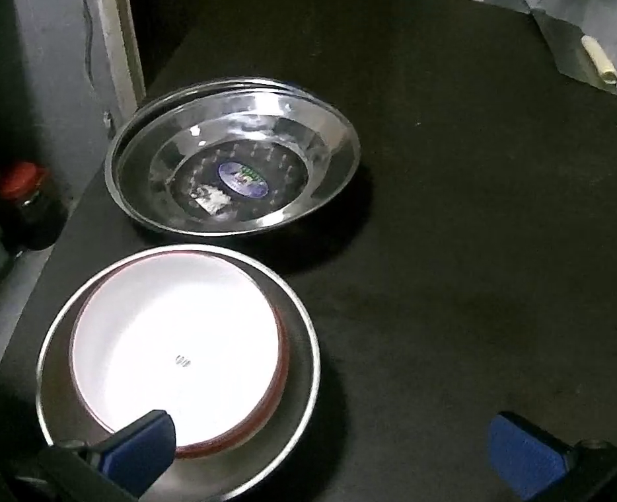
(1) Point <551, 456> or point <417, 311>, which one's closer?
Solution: point <551, 456>
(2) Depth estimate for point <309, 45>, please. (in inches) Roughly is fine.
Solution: 19
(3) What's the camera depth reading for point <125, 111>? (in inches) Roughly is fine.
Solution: 45
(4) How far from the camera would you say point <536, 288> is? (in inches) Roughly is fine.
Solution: 12
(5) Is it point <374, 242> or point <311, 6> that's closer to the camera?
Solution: point <374, 242>
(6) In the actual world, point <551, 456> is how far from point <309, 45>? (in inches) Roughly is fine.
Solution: 18
